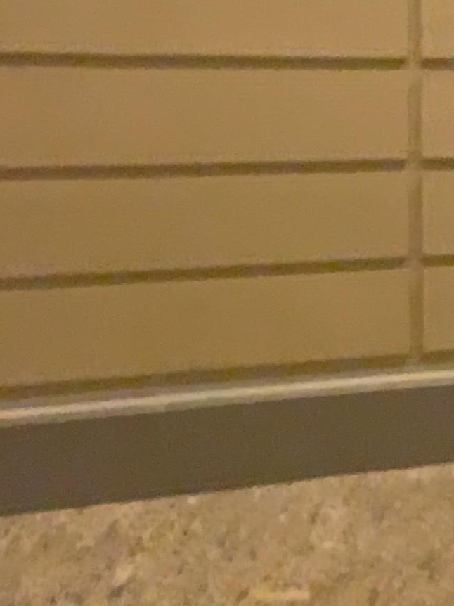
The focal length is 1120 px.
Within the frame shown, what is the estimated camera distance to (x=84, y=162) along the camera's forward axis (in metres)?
3.15

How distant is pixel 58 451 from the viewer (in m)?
3.15

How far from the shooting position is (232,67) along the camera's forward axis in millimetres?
3235

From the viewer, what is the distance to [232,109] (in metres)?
3.25

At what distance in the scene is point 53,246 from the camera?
10.3 ft

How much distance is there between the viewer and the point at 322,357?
134 inches

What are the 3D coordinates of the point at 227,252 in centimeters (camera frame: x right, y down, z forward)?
(0, -15, 329)

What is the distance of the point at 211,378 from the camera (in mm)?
3314

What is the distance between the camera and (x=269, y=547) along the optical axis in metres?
2.80

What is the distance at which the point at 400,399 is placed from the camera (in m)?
3.45
